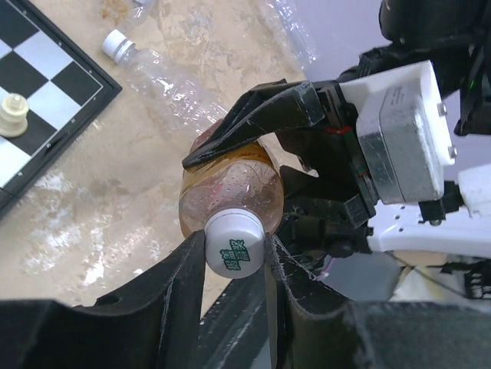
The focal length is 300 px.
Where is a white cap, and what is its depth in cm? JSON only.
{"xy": [234, 231], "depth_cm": 13.3}
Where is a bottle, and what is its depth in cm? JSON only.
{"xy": [231, 199], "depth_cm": 16.4}
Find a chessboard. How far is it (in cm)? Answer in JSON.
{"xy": [44, 68], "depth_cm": 28.7}
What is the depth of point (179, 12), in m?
0.437
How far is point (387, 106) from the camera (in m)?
0.116
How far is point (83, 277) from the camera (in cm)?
30.4
